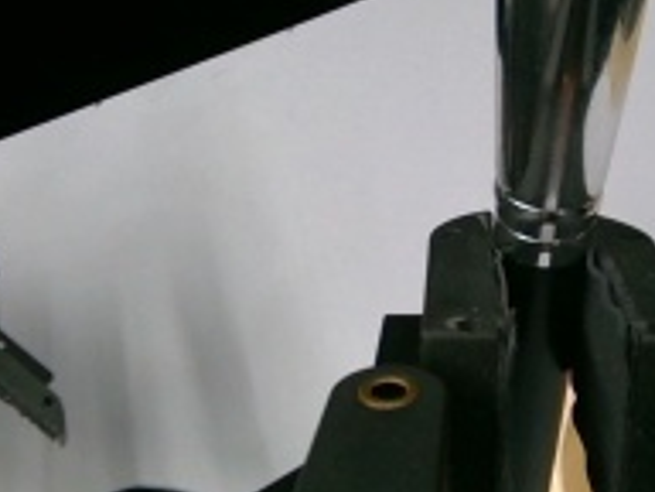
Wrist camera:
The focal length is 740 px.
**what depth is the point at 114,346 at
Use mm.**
approx. 377 mm

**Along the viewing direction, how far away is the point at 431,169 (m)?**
approx. 0.376 m

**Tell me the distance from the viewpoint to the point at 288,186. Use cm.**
approx. 40.0 cm

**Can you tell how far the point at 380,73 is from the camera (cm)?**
approx. 42.6 cm

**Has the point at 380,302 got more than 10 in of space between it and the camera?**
yes

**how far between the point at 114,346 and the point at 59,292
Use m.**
approx. 0.052 m

